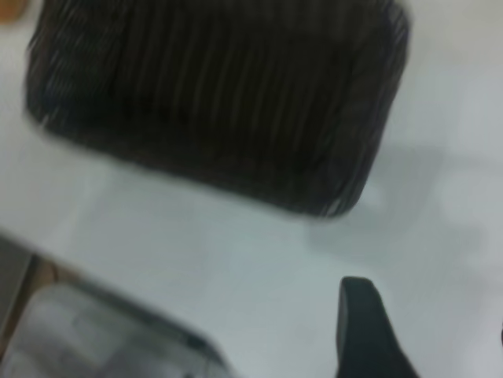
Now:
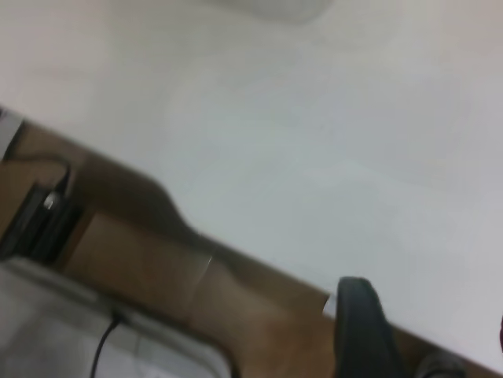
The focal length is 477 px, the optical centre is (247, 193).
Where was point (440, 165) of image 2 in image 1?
[450, 351]
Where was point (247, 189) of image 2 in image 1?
[282, 359]
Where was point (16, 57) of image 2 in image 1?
[94, 236]
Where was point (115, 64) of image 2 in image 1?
[172, 245]
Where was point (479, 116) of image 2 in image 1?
[491, 309]
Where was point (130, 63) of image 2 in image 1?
[184, 244]
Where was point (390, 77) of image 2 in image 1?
[410, 268]
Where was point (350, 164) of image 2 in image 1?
hidden
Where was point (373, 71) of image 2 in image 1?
[395, 261]
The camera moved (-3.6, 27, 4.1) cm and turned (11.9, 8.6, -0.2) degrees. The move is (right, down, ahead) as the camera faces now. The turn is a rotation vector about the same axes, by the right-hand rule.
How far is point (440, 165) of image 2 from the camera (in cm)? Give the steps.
Match in image 1: (450, 351)
Lens distortion: small
Corrected for the turn = (450, 351) rotated by (-11.9, -8.6, 0.2) degrees = (384, 459)
Disparity in y = 459 - 165 = 294 px
Pixels from centre = 459 - 193 = 266 px
Depth = (focal length · move down - pixels from centre · move ahead) / disparity = (477 · 27 - 266 · 4.1) / 294 = (12879 - 1090.6) / 294 = 11788.4 / 294 = 40.1 cm
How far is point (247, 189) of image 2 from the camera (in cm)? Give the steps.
Match in image 1: (282, 359)
Lens distortion: small
Corrected for the turn = (282, 359) rotated by (-11.9, -8.6, 0.2) degrees = (209, 481)
Disparity in y = 481 - 189 = 292 px
Pixels from centre = 481 - 193 = 288 px
Depth = (focal length · move down - pixels from centre · move ahead) / disparity = (477 · 27 - 288 · 4.1) / 292 = (12879 - 1180.8) / 292 = 11698.2 / 292 = 40.1 cm
